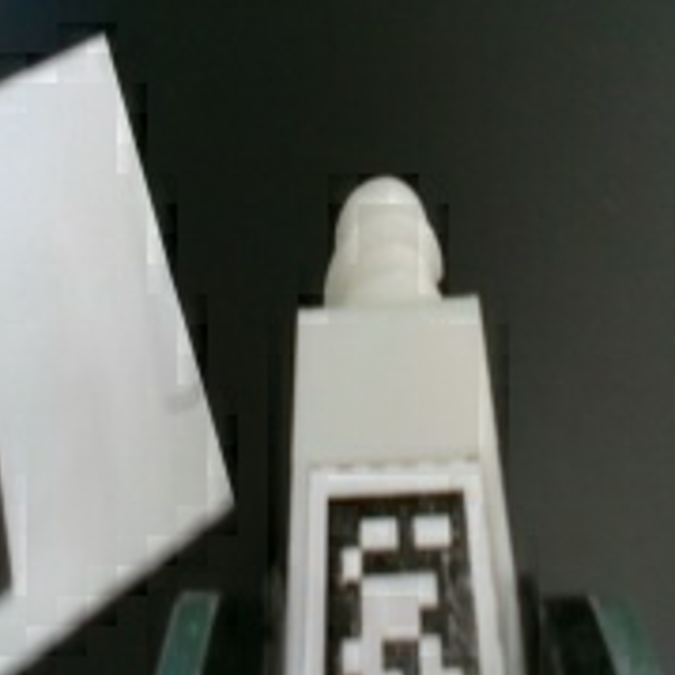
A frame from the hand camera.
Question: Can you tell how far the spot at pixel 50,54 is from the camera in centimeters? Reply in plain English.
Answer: I'd say 22.4 centimetres.

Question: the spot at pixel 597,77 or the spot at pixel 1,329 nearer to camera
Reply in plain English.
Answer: I'd say the spot at pixel 1,329.

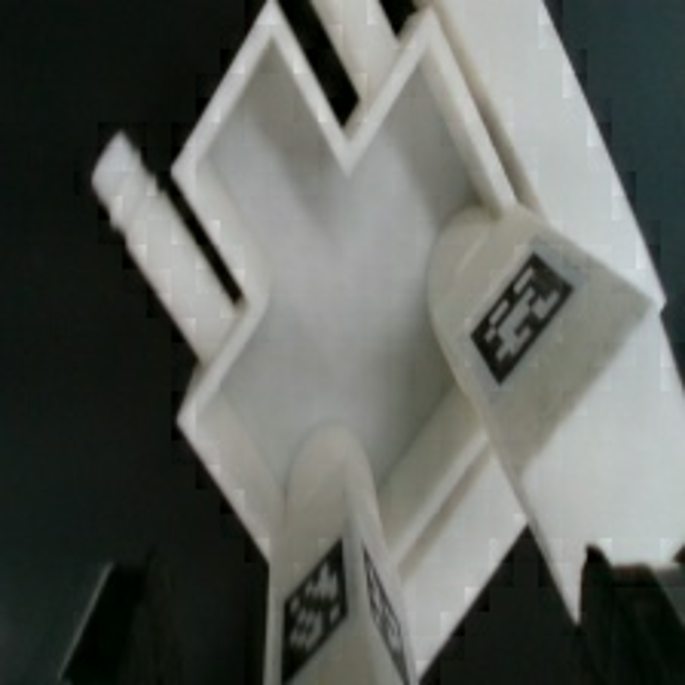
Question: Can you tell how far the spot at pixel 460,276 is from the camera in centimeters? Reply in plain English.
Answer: I'd say 14.8 centimetres.

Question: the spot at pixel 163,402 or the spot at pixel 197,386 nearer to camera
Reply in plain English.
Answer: I'd say the spot at pixel 197,386.

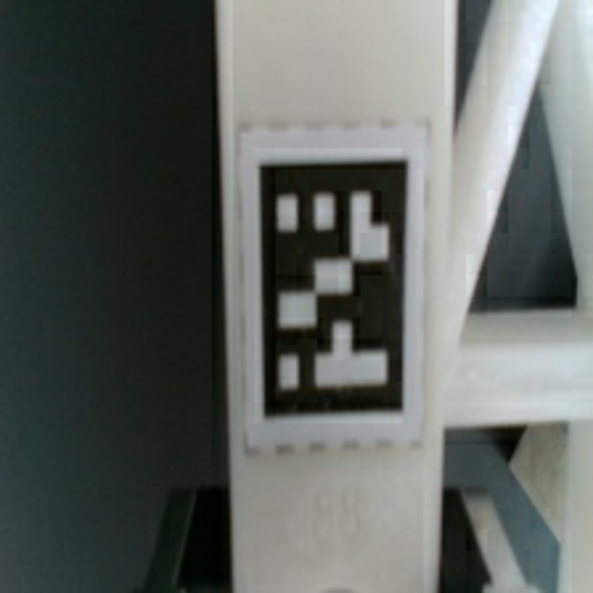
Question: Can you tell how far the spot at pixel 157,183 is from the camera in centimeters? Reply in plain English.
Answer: I'd say 13.1 centimetres.

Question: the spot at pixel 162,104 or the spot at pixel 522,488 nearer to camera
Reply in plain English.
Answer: I'd say the spot at pixel 162,104.

